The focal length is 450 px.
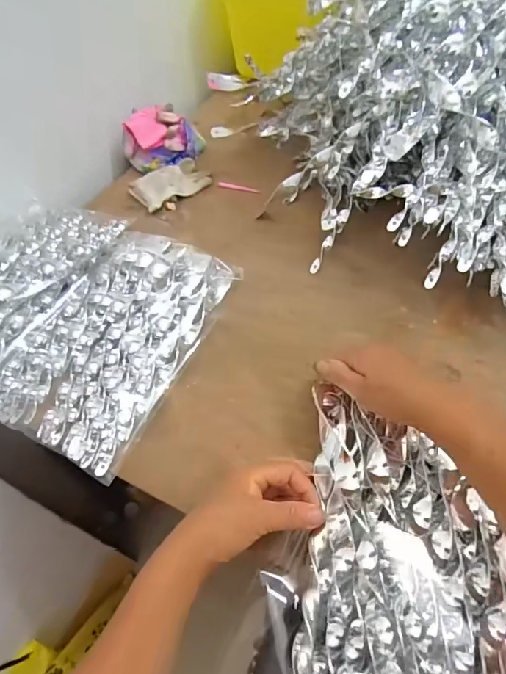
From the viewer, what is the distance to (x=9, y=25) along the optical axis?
0.671 meters

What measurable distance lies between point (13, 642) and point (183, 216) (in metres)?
0.768

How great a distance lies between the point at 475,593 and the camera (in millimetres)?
333

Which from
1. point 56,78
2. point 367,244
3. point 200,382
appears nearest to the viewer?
point 200,382

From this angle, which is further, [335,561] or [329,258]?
[329,258]

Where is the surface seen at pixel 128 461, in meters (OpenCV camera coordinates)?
(-0.126, 0.127, 0.458)

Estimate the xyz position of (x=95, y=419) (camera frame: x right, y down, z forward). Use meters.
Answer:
(-0.166, 0.088, 0.478)

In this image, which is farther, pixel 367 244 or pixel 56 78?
pixel 56 78

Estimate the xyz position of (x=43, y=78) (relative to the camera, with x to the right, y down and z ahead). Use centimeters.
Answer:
(-32.8, -40.6, 71.6)

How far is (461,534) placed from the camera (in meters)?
0.352

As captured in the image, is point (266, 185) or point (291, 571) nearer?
point (291, 571)

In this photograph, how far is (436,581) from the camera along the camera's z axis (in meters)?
0.338

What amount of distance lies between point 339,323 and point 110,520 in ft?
3.084

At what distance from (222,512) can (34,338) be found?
1.103ft

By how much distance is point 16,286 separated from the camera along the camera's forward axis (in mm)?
547

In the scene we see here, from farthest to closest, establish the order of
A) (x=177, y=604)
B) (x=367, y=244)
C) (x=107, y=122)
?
(x=107, y=122), (x=367, y=244), (x=177, y=604)

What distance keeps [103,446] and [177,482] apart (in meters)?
0.087

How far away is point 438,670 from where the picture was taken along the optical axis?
30.6cm

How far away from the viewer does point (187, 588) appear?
32.8 cm

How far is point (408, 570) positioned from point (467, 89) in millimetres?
469

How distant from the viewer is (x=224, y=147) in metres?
0.833

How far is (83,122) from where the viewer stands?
2.579 ft

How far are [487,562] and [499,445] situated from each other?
111mm
